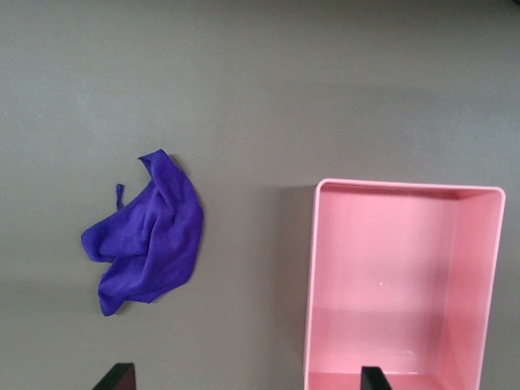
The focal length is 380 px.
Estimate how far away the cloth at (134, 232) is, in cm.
54.7
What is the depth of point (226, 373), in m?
0.61
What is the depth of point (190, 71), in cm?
53.8
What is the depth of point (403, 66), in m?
0.54
